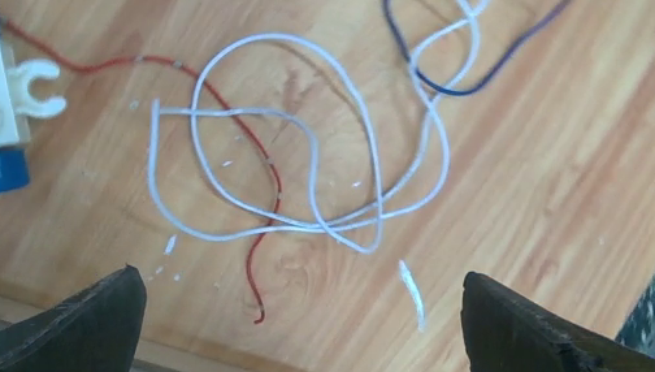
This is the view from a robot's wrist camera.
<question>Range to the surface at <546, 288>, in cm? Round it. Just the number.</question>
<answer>27</answer>
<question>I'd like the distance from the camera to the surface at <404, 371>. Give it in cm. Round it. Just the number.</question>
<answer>25</answer>
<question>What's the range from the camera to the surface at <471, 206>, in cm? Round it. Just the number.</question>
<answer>25</answer>
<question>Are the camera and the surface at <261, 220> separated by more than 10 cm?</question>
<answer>yes</answer>
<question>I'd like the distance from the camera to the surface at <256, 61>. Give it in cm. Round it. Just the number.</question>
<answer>22</answer>
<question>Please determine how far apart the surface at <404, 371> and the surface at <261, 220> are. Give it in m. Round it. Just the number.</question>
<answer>0.10</answer>
